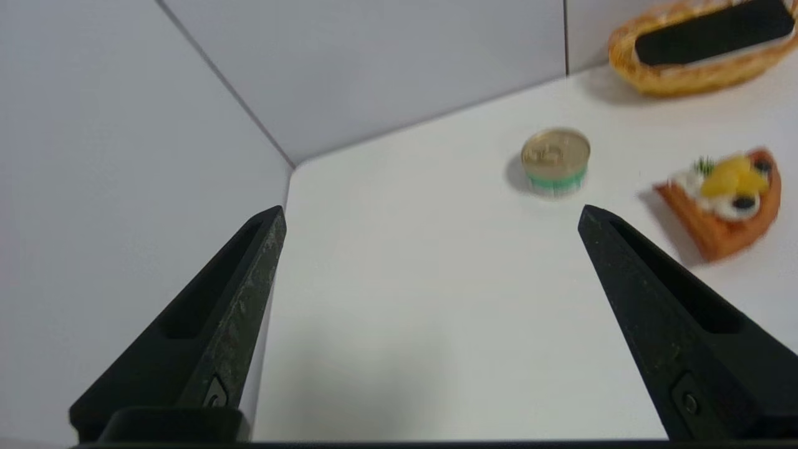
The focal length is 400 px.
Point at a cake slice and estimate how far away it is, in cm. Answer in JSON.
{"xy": [723, 199], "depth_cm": 30.8}
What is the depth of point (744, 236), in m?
0.30
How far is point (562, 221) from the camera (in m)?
0.40
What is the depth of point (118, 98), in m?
0.35
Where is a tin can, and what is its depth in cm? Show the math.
Location: (555, 162)
Endpoints: (520, 153), (587, 167)
Span in pixels = √((587 − 520)² + (167 − 153)²) = 68 px
Physical span ≈ 6.6 cm
Distance = focal length × physical span / span in pixels = 400 × 6.6 / 68 = 38.8 cm
